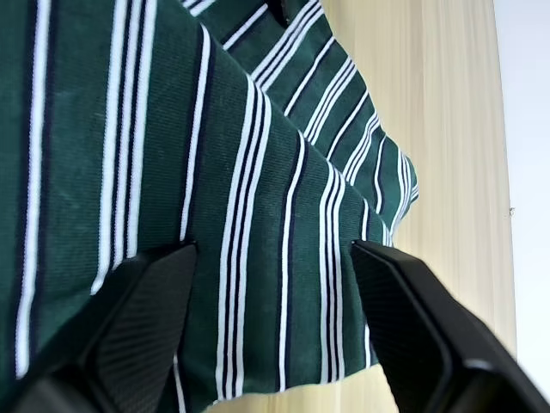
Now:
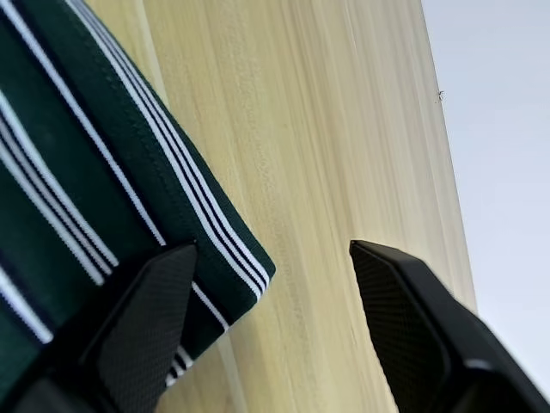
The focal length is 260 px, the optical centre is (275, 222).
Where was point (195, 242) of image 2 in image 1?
on the gripper
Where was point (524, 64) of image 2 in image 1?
out of view
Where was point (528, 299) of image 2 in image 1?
out of view
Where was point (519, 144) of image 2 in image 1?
out of view
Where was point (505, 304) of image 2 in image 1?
out of view
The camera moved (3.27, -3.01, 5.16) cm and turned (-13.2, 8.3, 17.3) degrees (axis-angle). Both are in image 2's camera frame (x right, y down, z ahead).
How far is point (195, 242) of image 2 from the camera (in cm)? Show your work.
In image 1: it moves with the camera, so can't triangulate
Depth ≈ 10.1 cm
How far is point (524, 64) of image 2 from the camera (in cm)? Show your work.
In image 1: out of view, so can't triangulate
Depth ≈ 44.3 cm
